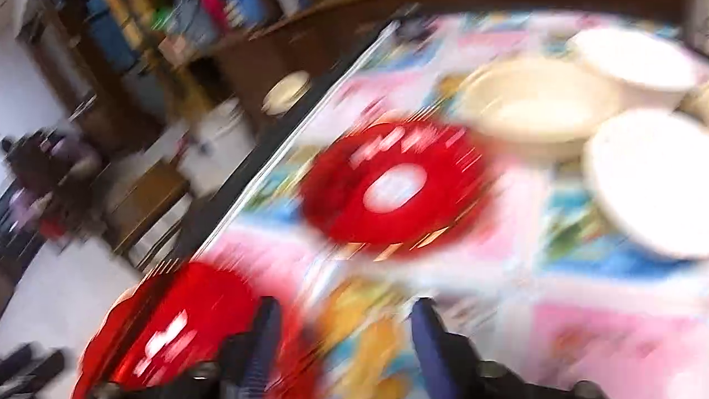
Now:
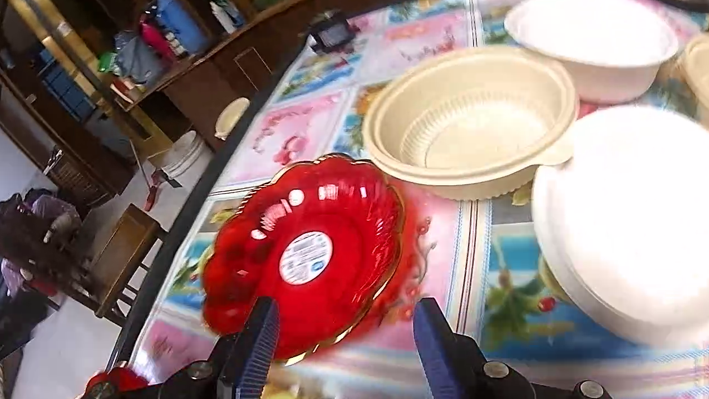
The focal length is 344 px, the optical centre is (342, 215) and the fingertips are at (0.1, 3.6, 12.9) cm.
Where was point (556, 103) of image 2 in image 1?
[605, 105]
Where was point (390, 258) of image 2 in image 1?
[470, 193]
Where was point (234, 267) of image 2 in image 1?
[326, 188]
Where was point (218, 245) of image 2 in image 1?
[311, 170]
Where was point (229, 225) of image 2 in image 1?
[325, 153]
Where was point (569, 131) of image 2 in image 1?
[612, 120]
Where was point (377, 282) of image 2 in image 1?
[458, 209]
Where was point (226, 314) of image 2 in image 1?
[323, 218]
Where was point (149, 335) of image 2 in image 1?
[217, 242]
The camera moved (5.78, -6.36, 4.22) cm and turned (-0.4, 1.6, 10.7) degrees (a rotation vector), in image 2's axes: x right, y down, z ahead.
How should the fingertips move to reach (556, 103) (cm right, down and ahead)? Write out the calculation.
Match in image 1: (605, 105)
Lens distortion: too large to triangulate
Depth: about 17.6 cm
Right of the camera: about 13.4 cm
Down from the camera: about -7.0 cm
Offset = (right, down, depth) - fingertips = (13.4, -7.0, 17.6) - (0.1, 3.6, 12.9) = (13.3, -10.6, 4.7) cm
Between the fingers? no
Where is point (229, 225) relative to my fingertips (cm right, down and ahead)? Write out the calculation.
Match in image 1: (325, 153)
Lens distortion: small
With the camera's turn undone = (325, 153) rotated by (0.4, -1.6, -10.7) degrees = (304, 156)
Disparity in x = 304 - 229 = 75 px
Pixels from centre = 304 - 342 = -38 px
Depth = (focal length * move right - pixels from centre * move ahead) / disparity = (344 * 5.78 - (-38) * 4.22) / 75 = (1988.32 - (-160.36)) / 75 = 2148.68 / 75 = 28.6 cm
Right of the camera: about -9.8 cm
Down from the camera: about 0.8 cm
Offset = (right, down, depth) - fingertips = (-9.8, 0.8, 28.6) - (0.1, 3.6, 12.9) = (-9.9, -2.8, 15.7) cm
Between the fingers? no
